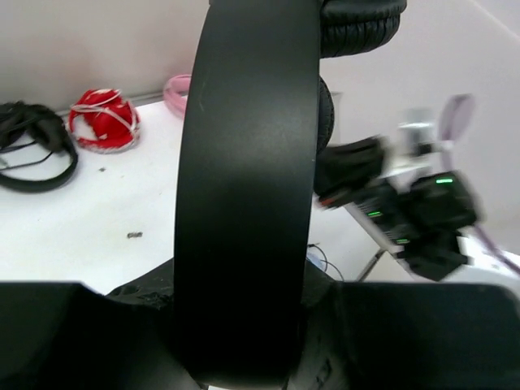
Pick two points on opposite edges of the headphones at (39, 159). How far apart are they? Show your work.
Actual size: about 17.1 cm
Edge pixels: (39, 105), (39, 192)
Size in pixels = 192 - 105 = 87 px
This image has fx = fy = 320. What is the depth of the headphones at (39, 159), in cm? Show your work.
Depth = focal length * actual size / size in pixels = 320 * 17.1 / 87 = 62.9 cm
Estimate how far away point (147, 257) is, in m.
0.62
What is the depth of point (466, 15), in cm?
59.7
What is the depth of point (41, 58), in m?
0.61
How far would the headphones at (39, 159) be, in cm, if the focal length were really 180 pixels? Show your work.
Depth = focal length * actual size / size in pixels = 180 * 17.1 / 87 = 35.4 cm
